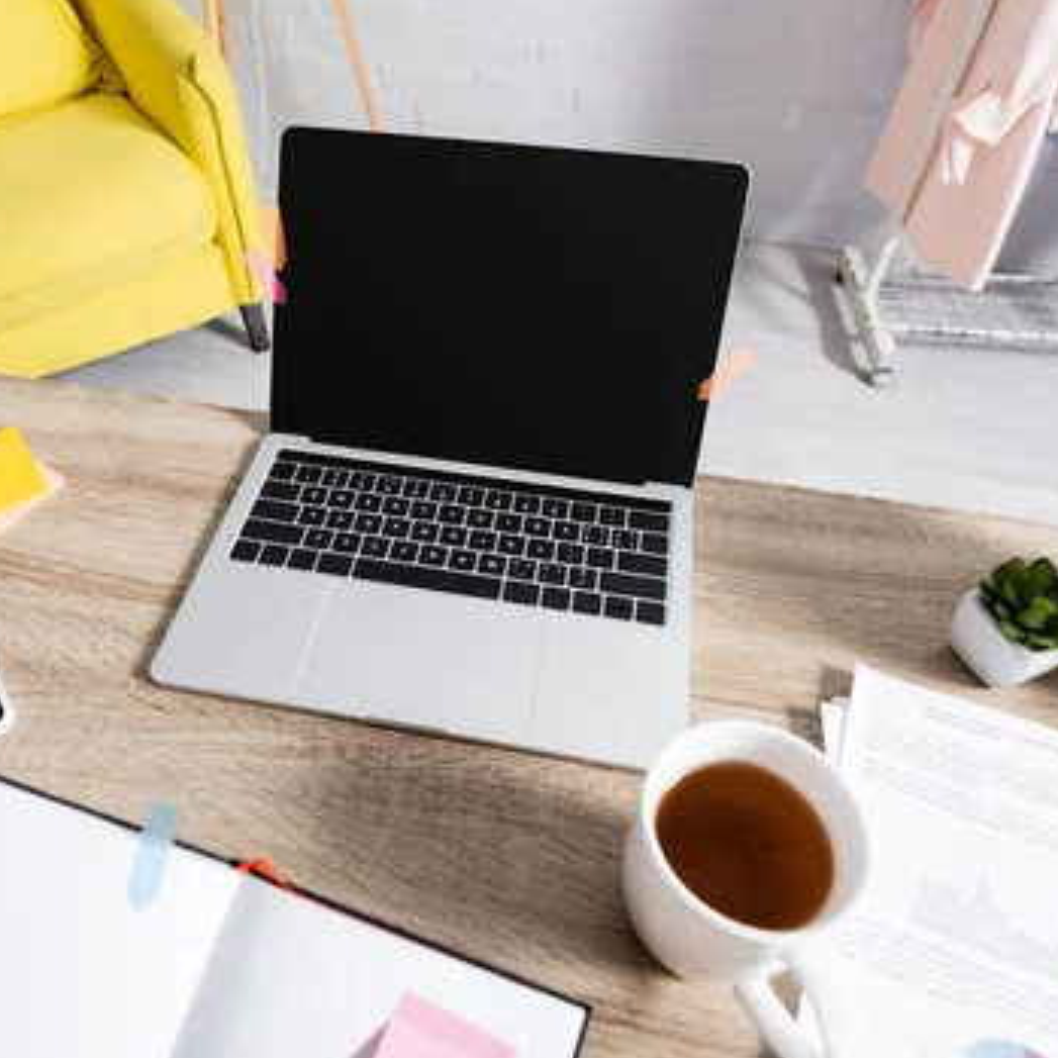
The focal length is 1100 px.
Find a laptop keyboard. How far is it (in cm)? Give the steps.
Position in the image: (462, 535)
Edges: (253, 507), (668, 565)
Apparent size = sqrt((668 - 253)^2 + (565 - 507)^2) = 419 px
Physical size: about 25.6 cm
Distance = focal length * physical size / apparent size = 1100 * 25.6 / 419 = 67.2 cm
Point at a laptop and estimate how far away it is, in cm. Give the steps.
Position in the image: (474, 444)
Edges: (407, 729), (553, 153)
Apparent size = sqrt((553 - 407)^2 + (729 - 153)^2) = 594 px
Physical size: about 35.5 cm
Distance = focal length * physical size / apparent size = 1100 * 35.5 / 594 = 65.7 cm
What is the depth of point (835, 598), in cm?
66.0
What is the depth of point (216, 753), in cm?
58.0
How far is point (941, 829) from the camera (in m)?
0.56
